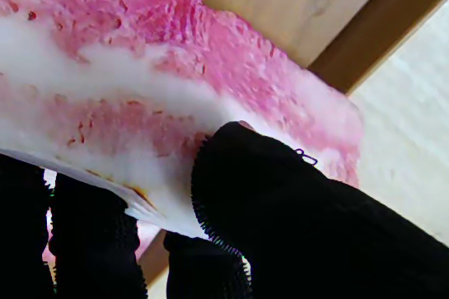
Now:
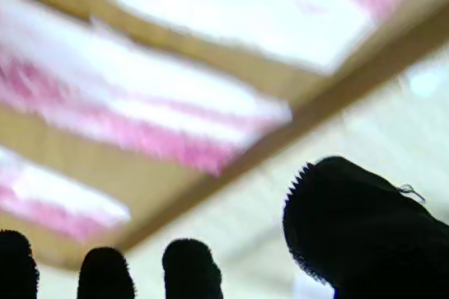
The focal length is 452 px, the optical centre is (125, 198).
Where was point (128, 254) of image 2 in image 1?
out of view
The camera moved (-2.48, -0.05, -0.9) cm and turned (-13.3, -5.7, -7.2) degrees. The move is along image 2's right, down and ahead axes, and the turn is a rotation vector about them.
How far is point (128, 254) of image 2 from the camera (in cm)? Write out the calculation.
In image 1: out of view, so can't triangulate
Depth ≈ 33.1 cm
